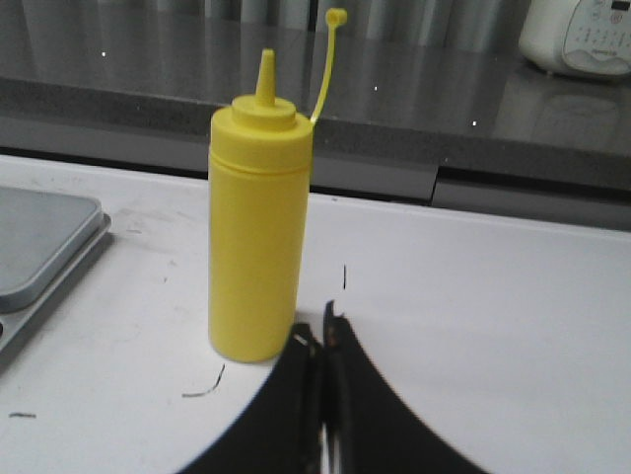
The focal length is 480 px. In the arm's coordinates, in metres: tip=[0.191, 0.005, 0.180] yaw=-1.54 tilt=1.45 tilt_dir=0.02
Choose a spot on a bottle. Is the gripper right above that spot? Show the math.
Bottle: at (261, 140)
Spot straight below the gripper: below the image
Offset right in the image ~ -0.032 m
Offset up in the image ~ 0.167 m
Image right, in the arm's axes = (cos(yaw), sin(yaw)) = (cos(-1.54), sin(-1.54)) = (0.031, -1.000)
Image up, in the arm's axes = (-sin(yaw), cos(yaw)) = (1.000, 0.031)
Move = offset right * image right + offset up * image up = -0.032 * (0.031, -1.000) + 0.167 * (1.000, 0.031) = (0.166, 0.037) m
Goal = tip + move = (0.191, 0.005) + (0.166, 0.037) = (0.357, 0.042) m
Length of the move = sqrt(0.166**2 + 0.037**2) = 0.170 m
Lined up (within 0.02 m)? 0.170 >= 0.02, so no
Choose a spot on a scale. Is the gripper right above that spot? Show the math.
Scale: at (49, 229)
Spot straight below the gripper: below the image
Offset right in the image ~ -0.212 m
Offset up in the image ~ 0.261 m
Image right, in the arm's axes = (cos(yaw), sin(yaw)) = (cos(-1.54), sin(-1.54)) = (0.031, -1.000)
Image up, in the arm's axes = (-sin(yaw), cos(yaw)) = (1.000, 0.031)
Move = offset right * image right + offset up * image up = -0.212 * (0.031, -1.000) + 0.261 * (1.000, 0.031) = (0.254, 0.220) m
Goal = tip + move = (0.191, 0.005) + (0.254, 0.220) = (0.445, 0.225) m
Length of the move = sqrt(0.254**2 + 0.220**2) = 0.336 m
Lined up (within 0.02 m)? 0.336 >= 0.02, so no
